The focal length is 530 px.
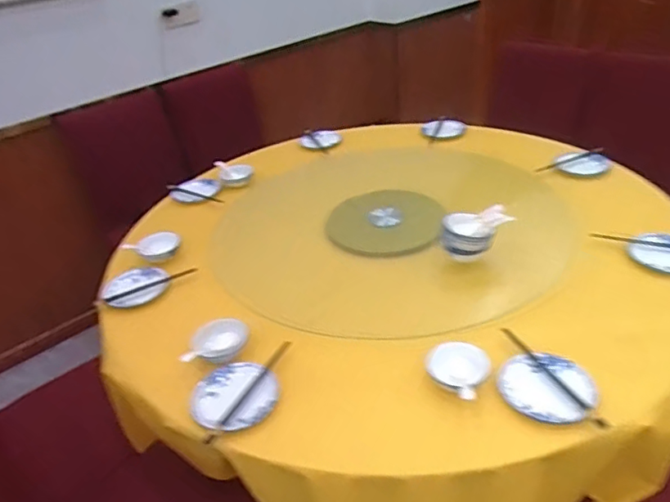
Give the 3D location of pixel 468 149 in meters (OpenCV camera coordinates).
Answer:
(0.467, -0.357, 1.872)

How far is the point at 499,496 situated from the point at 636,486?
0.329 metres

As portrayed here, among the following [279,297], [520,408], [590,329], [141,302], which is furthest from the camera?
[279,297]

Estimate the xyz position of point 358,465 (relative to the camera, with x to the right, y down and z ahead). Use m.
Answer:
(0.042, 0.382, 0.953)

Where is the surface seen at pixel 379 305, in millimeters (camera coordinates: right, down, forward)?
(126, 155, 1525)

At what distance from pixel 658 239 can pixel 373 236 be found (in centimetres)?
68.4

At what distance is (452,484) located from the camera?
851 millimetres

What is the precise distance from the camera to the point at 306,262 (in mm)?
1493

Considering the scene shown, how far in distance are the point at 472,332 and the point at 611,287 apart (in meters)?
0.326

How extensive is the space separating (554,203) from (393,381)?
0.939m

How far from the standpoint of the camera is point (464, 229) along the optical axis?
47.73 inches

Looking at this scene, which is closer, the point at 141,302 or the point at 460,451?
the point at 460,451

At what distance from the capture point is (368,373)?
3.342 ft

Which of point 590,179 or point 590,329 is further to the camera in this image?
point 590,179

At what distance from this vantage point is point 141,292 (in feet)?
4.398

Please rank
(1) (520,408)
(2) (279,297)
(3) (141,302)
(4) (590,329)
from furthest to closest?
(2) (279,297), (3) (141,302), (4) (590,329), (1) (520,408)

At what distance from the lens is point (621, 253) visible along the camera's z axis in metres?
1.237

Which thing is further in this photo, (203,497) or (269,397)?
(203,497)

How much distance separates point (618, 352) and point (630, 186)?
2.161ft

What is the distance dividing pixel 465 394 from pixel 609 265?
545mm

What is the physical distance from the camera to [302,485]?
966 millimetres

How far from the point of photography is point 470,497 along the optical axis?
0.864 meters

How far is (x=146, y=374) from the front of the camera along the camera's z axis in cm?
125.8
